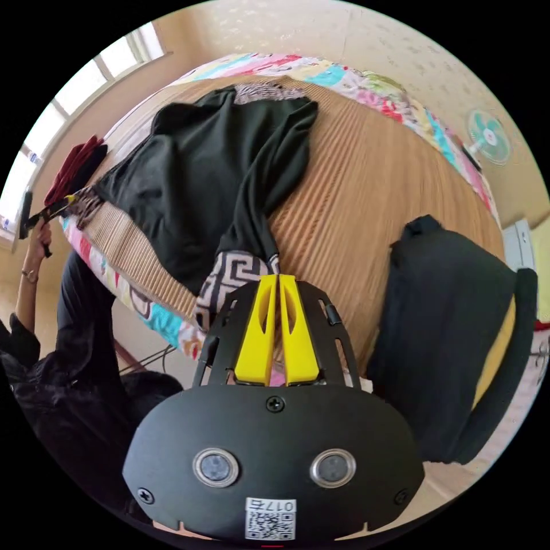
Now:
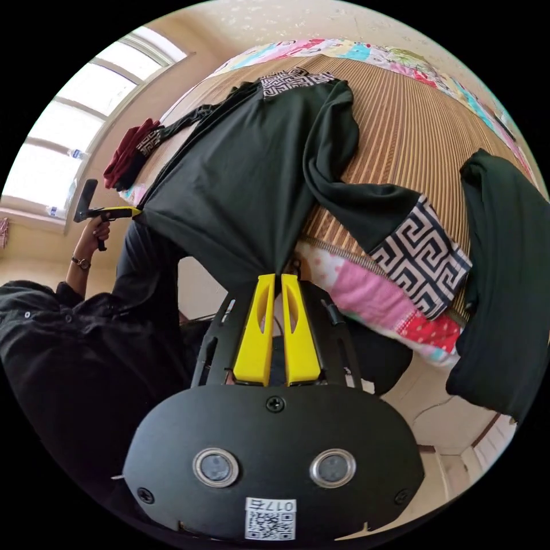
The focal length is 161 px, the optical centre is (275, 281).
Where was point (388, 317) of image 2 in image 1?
hidden
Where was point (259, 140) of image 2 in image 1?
[169, 213]
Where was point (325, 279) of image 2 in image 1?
hidden
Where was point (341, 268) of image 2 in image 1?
hidden
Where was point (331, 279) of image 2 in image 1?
hidden
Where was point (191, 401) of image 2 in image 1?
on the gripper
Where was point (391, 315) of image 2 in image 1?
hidden
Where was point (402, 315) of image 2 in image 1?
hidden
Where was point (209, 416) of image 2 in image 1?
on the gripper
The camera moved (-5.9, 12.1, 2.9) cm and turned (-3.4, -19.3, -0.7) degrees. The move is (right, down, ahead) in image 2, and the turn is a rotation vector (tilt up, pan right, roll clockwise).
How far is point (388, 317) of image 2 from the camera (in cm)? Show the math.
Same point in image 1: hidden, so can't triangulate
Depth by eye ~ 18.1 cm
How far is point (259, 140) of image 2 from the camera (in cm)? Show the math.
Same point in image 1: (169, 213)
Lens distortion: too large to triangulate
Depth by eye ~ 21.2 cm
